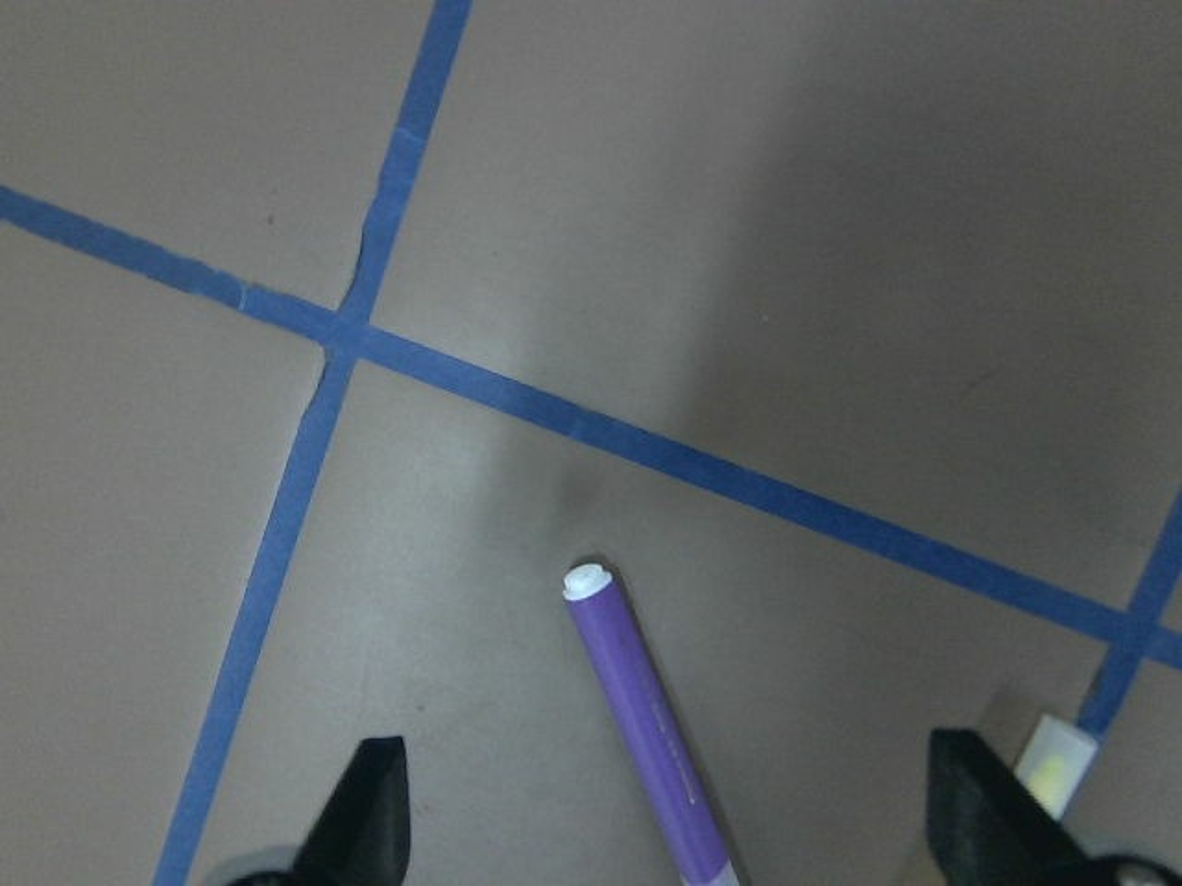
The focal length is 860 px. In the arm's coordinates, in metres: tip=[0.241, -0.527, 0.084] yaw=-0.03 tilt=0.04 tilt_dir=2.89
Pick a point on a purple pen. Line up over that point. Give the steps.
Purple pen: at (597, 604)
Going straight down, the gripper lands at: (652, 608)
Error right in the picture ≈ -0.015 m
Error up in the picture ≈ 0.005 m
Picture right, in the arm's axes = (cos(yaw), sin(yaw)) = (cos(-0.03), sin(-0.03)) = (1.000, -0.030)
Picture up, in the arm's axes = (-sin(yaw), cos(yaw)) = (0.030, 1.000)
Move = error right × picture right + error up × picture up = -0.015 × (1.000, -0.030) + 0.005 × (0.030, 1.000) = (-0.015, 0.005) m
New position = tip + move = (0.241, -0.527) + (-0.015, 0.005) = (0.226, -0.522) m
Length of the move = √((-0.015)² + 0.005²) = 0.016 m
Lined up to begin with (within 0.02 m)? 0.016 < 0.02, so yes
